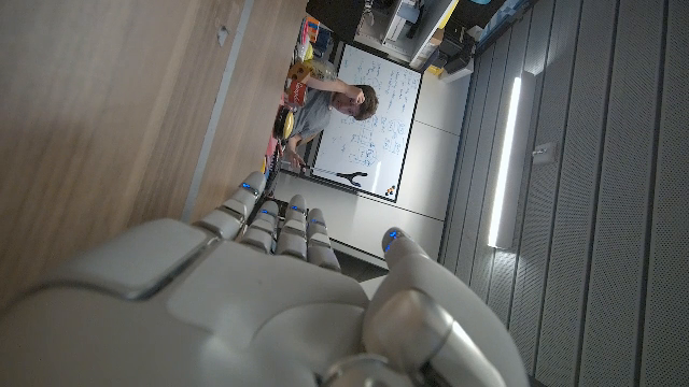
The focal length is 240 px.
**Which of the point at 586,53 and the point at 148,56 is the camera farther from?**
The point at 586,53

**What's the distance from my viewpoint to the point at 502,200 (mm)? Roughly is fine.**
1662 mm

**Which is the more distant of the point at 567,187 and the point at 73,228?**
The point at 567,187

**How distant is the point at 281,90 from the point at 586,53 (mm)? Roughly is fine.**
1988 mm

**Give me the range from the camera to the point at 103,176. Give it in mm. Roughly is fine.**
134 mm

**Kindly provide the distance between the point at 567,187 and the point at 148,56. Give it in mm. Roughly is fine.**
1889 mm

**Is the point at 281,90 in excess of 1000 mm from the lens?**
No

